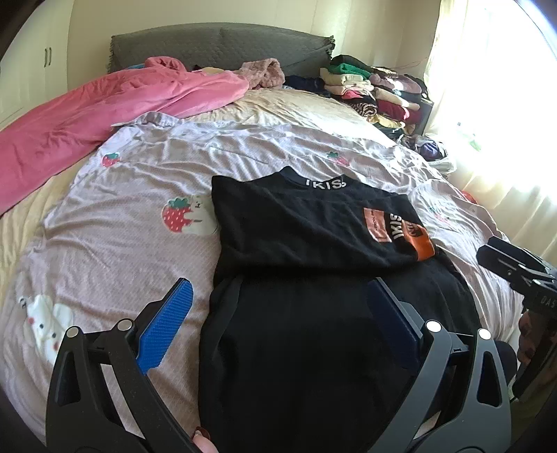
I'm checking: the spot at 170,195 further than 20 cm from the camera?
Yes
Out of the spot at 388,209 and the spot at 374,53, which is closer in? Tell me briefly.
Should be the spot at 388,209.
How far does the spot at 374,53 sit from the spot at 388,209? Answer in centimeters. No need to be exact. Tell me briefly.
Around 256 cm.
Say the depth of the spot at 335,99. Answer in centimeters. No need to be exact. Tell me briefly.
152 cm from the camera.
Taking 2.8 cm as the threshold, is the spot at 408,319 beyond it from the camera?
Yes
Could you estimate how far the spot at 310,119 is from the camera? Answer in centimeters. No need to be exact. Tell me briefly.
That's 83 cm.
